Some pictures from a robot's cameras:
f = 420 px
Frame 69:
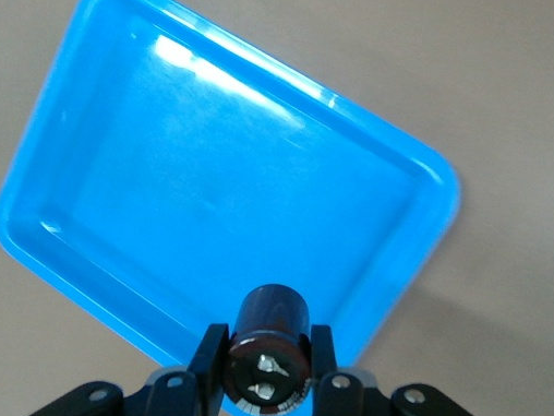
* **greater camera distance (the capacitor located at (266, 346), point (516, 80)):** point (516, 80)
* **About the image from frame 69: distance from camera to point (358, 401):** 11.0 centimetres
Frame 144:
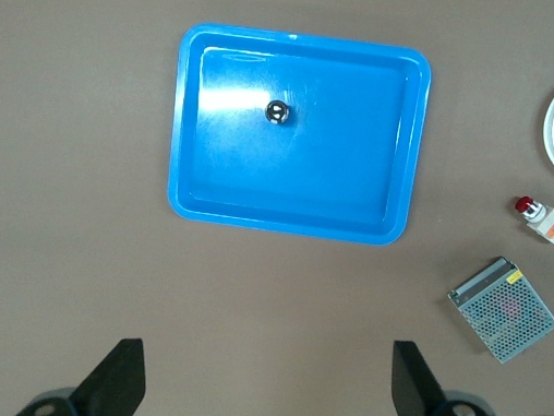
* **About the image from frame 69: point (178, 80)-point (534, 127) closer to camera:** point (534, 127)
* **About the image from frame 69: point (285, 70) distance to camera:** 30.7 centimetres
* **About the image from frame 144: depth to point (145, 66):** 59.5 centimetres
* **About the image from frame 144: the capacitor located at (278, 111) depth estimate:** 54.2 centimetres
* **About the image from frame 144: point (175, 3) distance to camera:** 57.8 centimetres
